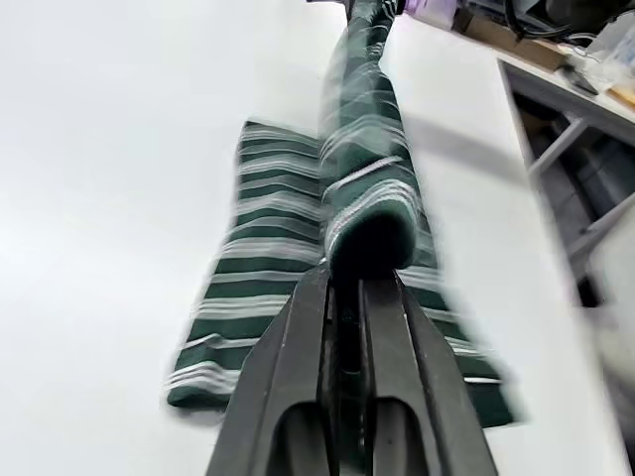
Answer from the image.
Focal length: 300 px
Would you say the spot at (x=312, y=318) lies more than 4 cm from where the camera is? Yes
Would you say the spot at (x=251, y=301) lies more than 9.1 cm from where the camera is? Yes
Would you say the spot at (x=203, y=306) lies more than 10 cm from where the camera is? Yes
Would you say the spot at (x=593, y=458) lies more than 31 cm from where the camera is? No
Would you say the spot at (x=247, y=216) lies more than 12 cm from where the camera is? Yes
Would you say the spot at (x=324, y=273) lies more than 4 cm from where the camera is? Yes
